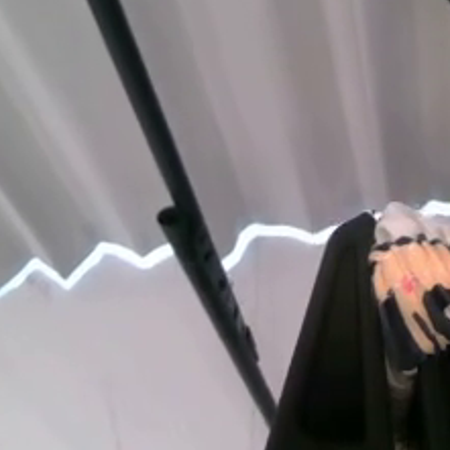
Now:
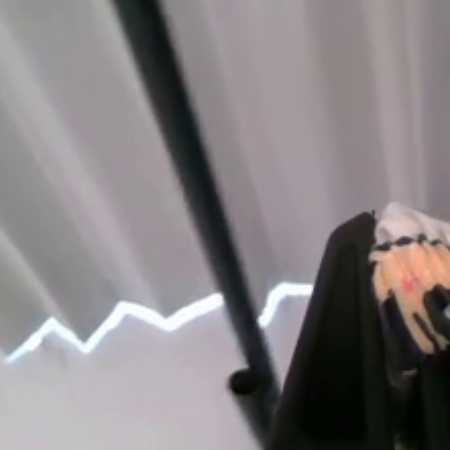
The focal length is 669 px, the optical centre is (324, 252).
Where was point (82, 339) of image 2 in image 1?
[64, 276]
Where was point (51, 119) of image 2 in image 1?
[26, 58]
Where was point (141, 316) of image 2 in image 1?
[119, 255]
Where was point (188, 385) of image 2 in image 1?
[163, 315]
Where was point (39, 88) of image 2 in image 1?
[13, 27]
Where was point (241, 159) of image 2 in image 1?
[206, 96]
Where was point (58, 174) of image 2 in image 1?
[35, 114]
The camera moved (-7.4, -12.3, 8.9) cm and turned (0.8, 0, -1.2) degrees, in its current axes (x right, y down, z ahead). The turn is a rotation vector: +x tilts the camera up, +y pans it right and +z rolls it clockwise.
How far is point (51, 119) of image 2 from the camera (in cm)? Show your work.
Match in image 1: (26, 58)
Lens distortion: small
Corrected for the turn = (26, 58) rotated by (-0.8, 0, 1.2) degrees = (31, 62)
Disparity in y = 62 - 119 = -57 px
Pixels from centre = 62 - 252 = -190 px
Depth = (focal length * move down - pixels from centre * move ahead) / disparity = (669 * (-12.3) - (-190) * 8.9) / (-57) = (-8228.7 - (-1691)) / (-57) = -6537.7 / (-57) = 114.7 cm
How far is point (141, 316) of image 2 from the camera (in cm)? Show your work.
Match in image 1: (119, 255)
Lens distortion: small
Corrected for the turn = (119, 255) rotated by (-0.8, 0, 1.2) degrees = (119, 260)
Disparity in y = 260 - 316 = -56 px
Pixels from centre = 260 - 252 = 8 px
Depth = (focal length * move down - pixels from centre * move ahead) / disparity = (669 * (-12.3) - 8 * 8.9) / (-56) = (-8228.7 - 71.2) / (-56) = -8299.9 / (-56) = 148.2 cm
